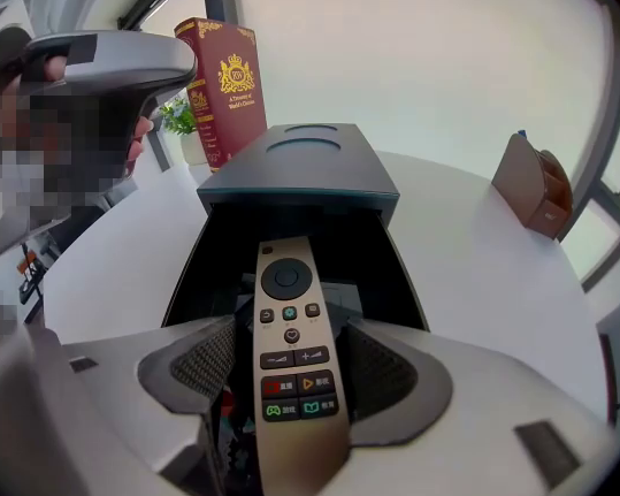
Q: Please tell me the depth of point (193, 233) as seen from the camera. Answer in millimetres.
A: approximately 194 mm
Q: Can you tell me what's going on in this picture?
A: A gripper holds a gold remote control over an open dark drawer on a white table, with a dark red book and a brown organizer nearby and another gripper-like device held by a hand at the upper left.
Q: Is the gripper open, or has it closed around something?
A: It is closed around a gold-coloured remote control.
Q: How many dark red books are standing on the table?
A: There is one dark red book on the table.
Q: Give me the range from the camera to point (286, 96). Answer in millimetres.
A: approximately 463 mm
